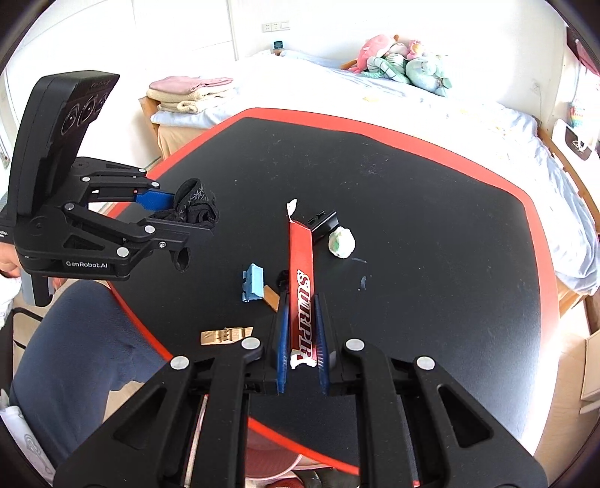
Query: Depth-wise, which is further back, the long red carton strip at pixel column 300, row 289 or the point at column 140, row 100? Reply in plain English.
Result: Of the long red carton strip at pixel column 300, row 289 and the point at column 140, row 100, the one farther from the camera is the point at column 140, row 100.
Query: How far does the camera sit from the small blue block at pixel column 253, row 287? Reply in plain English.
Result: The camera is separated from the small blue block at pixel column 253, row 287 by 202 millimeters.
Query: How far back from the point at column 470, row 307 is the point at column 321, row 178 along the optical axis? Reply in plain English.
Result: Taking the point at column 470, row 307 as the reference, the point at column 321, row 178 is farther away by 131 millimeters.
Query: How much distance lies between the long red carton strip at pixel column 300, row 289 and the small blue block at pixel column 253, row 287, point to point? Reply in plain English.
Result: The distance from the long red carton strip at pixel column 300, row 289 to the small blue block at pixel column 253, row 287 is 90 millimeters.
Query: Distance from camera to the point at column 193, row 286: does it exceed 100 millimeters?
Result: yes
